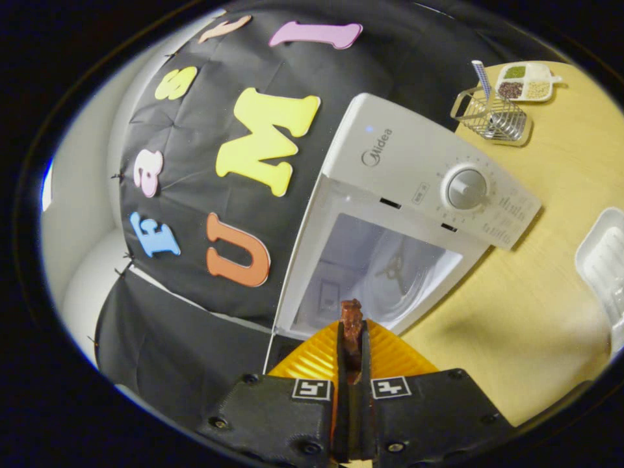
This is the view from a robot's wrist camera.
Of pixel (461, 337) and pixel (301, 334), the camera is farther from pixel (301, 334).
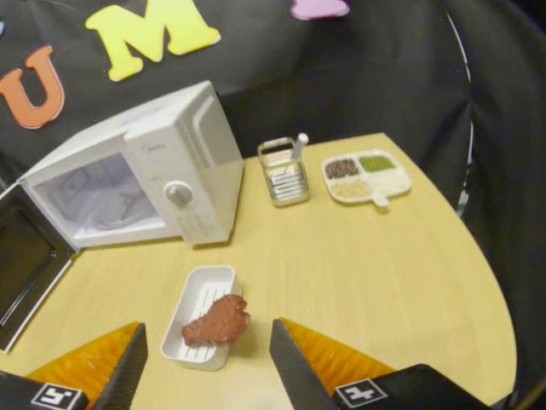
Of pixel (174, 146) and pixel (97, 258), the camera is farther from pixel (97, 258).
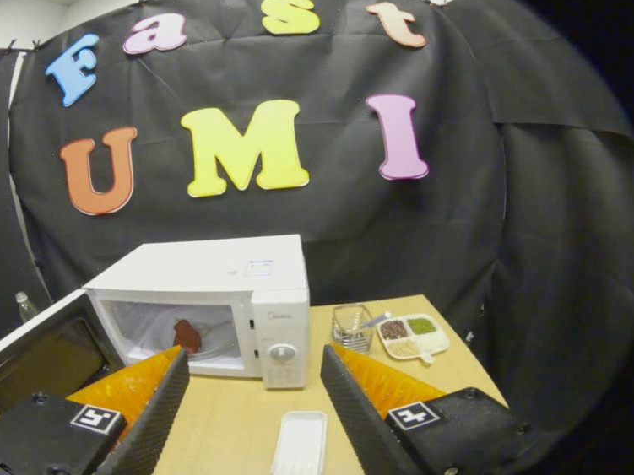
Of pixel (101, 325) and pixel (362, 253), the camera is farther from pixel (362, 253).
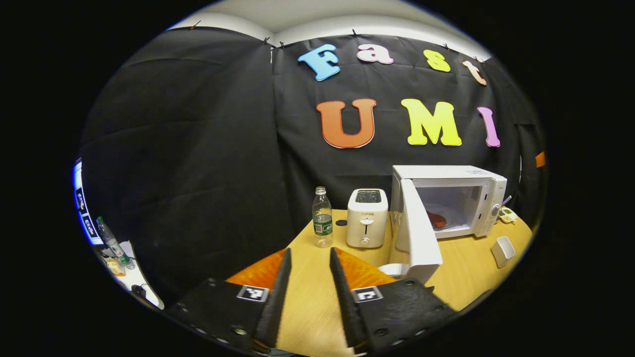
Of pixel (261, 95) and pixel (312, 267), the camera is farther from pixel (261, 95).
